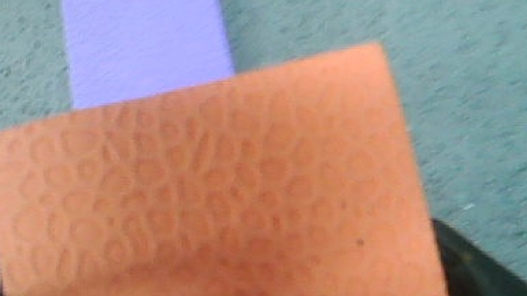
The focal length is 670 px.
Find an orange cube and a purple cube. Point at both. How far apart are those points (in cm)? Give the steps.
Orange cube: pixel (218, 266), depth: about 8.9 cm
Purple cube: pixel (145, 23), depth: about 25.4 cm
Gap across the image: about 6.2 cm
Depth gap = 25.4 - 8.9 = 16.5 cm
Distance = sqrt(gap across the image^2 + depth gap^2) = sqrt(6.2^2 + 16.5^2) = 17.6 cm
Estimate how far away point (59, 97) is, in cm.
31.0
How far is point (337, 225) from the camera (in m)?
0.091
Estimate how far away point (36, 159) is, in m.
0.091
